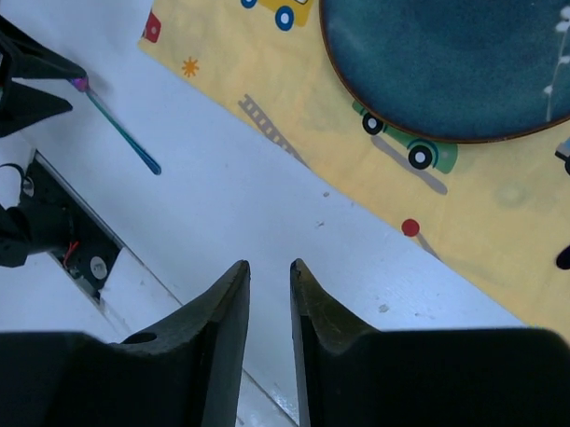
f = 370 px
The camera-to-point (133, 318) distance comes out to 18.0 inches.
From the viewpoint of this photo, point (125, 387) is 1.8 inches away.
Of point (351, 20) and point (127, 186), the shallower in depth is point (351, 20).
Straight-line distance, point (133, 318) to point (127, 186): 6.5 inches.
